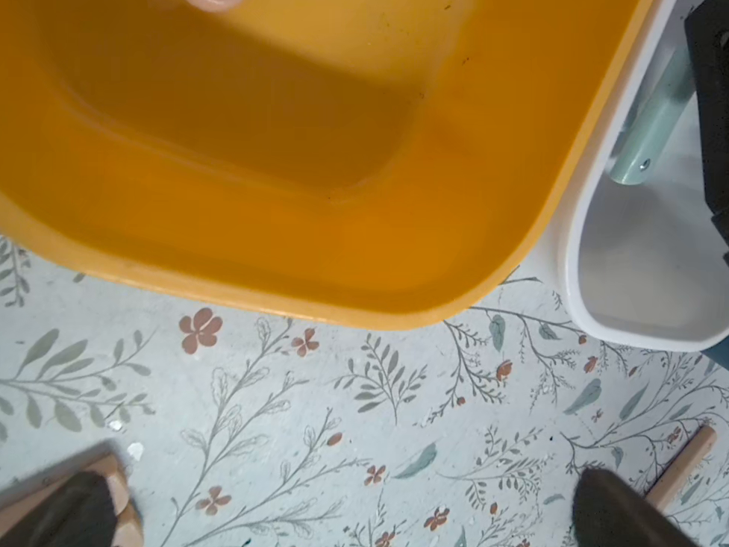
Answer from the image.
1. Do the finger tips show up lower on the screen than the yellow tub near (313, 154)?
Yes.
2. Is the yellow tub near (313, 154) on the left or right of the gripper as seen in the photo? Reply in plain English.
For alignment with the yellow tub near (313, 154), the direction of travel is left.
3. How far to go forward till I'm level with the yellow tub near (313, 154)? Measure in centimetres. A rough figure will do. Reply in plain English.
In the gripper's forward direction, the gap from the tips to the yellow tub near (313, 154) measures 11 cm.
